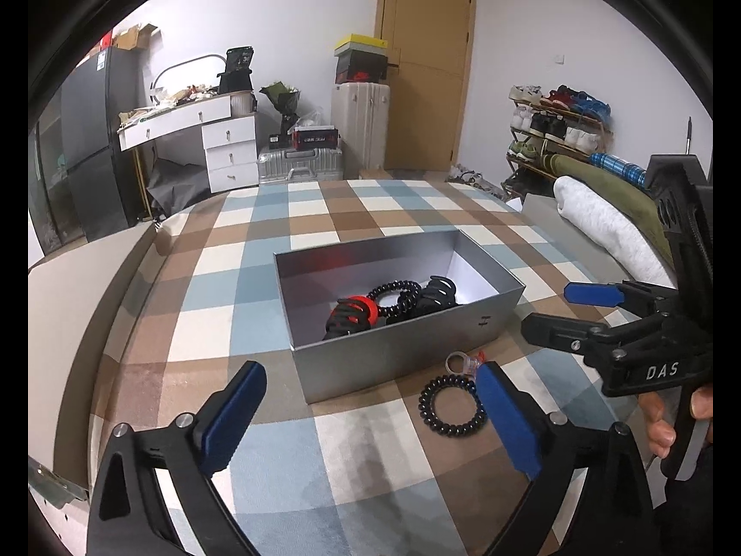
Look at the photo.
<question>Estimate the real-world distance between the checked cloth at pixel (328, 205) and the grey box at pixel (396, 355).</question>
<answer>Approx. 33cm.</answer>
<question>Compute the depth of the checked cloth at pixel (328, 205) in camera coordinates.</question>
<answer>Approx. 42cm.</answer>
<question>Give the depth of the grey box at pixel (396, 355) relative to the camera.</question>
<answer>Approx. 17cm.</answer>
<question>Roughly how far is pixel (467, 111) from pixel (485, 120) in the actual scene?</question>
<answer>Approx. 27cm.</answer>
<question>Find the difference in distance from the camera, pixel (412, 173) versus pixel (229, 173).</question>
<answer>Approx. 75cm.</answer>
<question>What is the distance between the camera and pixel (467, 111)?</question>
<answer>Approx. 187cm.</answer>
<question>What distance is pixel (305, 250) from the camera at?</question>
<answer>Approx. 20cm.</answer>
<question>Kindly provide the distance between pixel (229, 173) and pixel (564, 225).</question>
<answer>Approx. 170cm.</answer>
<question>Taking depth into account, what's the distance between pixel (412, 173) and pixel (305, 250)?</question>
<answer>Approx. 220cm.</answer>
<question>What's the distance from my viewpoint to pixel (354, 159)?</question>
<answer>Approx. 151cm.</answer>
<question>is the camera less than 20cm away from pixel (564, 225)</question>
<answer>No.</answer>
